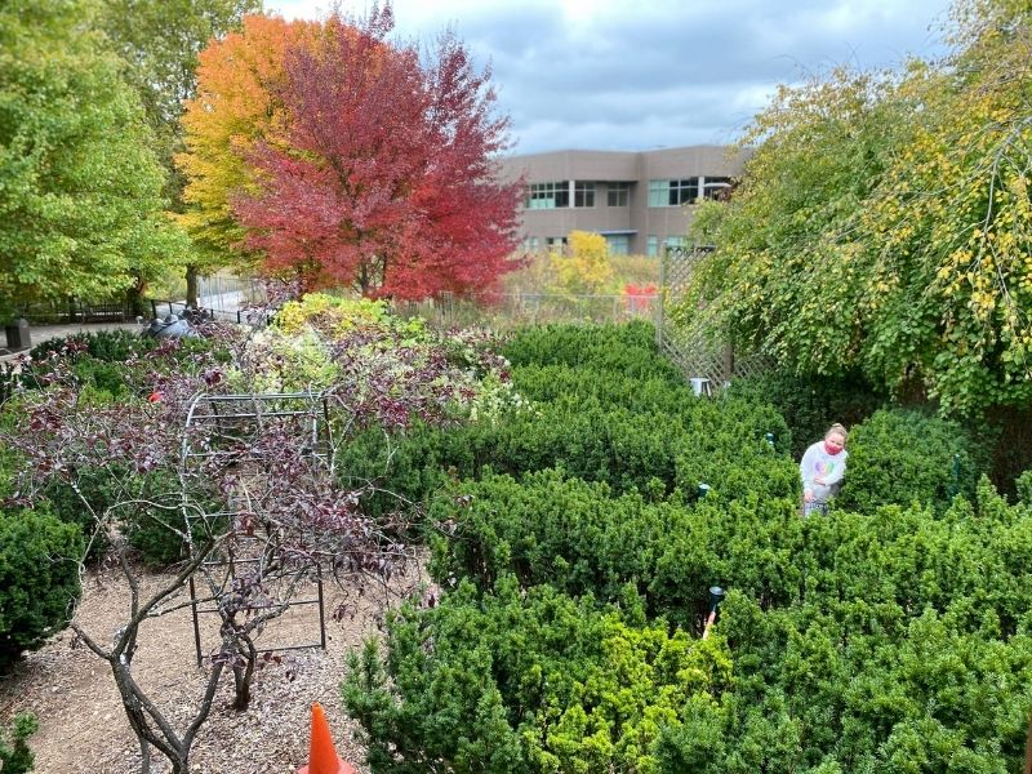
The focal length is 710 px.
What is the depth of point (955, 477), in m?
6.25
